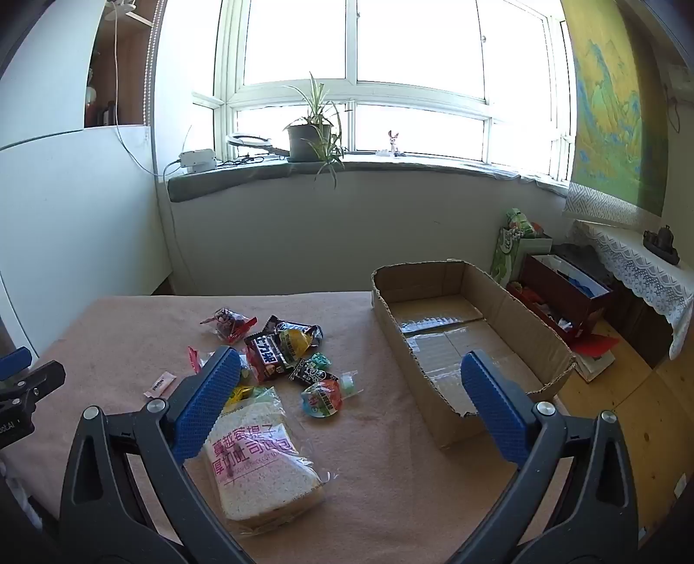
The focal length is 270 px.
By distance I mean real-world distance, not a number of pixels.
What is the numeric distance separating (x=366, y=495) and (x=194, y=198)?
834 millimetres

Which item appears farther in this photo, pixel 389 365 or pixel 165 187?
pixel 165 187

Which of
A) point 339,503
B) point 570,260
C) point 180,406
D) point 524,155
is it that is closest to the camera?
point 180,406

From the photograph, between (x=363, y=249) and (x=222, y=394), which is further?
(x=363, y=249)

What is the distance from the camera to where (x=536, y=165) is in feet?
4.827

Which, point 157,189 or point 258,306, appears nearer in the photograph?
point 258,306

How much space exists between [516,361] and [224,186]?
80.5 cm

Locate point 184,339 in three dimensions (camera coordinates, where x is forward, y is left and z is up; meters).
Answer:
(0.323, 0.234, -0.095)

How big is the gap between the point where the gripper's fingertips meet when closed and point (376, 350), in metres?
0.200

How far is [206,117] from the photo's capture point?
3.546 ft

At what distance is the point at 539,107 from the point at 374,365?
2.116 metres

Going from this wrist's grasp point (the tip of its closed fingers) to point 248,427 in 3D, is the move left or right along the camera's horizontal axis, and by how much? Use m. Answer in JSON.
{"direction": "left", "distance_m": 0.079}

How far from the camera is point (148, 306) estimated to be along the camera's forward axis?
1.267 ft

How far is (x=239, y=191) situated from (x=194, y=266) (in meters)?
0.304

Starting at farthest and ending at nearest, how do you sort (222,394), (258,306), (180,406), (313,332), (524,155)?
(524,155), (258,306), (313,332), (222,394), (180,406)

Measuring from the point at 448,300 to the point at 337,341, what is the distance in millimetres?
193

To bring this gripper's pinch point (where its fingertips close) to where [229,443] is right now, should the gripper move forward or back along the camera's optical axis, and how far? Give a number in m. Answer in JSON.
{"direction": "forward", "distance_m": 0.028}

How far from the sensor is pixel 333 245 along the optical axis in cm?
81.6

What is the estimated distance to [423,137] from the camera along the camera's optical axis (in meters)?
1.378

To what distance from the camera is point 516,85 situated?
1214mm

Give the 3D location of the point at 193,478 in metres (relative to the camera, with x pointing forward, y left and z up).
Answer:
(0.153, 0.137, -0.181)

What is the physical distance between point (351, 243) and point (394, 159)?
296 mm

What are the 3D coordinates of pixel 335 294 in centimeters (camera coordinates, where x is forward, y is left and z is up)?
(43.4, 2.1, -3.4)

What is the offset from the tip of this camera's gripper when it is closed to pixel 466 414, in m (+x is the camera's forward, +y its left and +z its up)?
(0.033, -0.085, -0.066)

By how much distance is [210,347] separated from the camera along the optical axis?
1.032 ft

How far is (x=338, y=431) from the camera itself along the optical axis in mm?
217

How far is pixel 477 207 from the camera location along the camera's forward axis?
80.5 centimetres
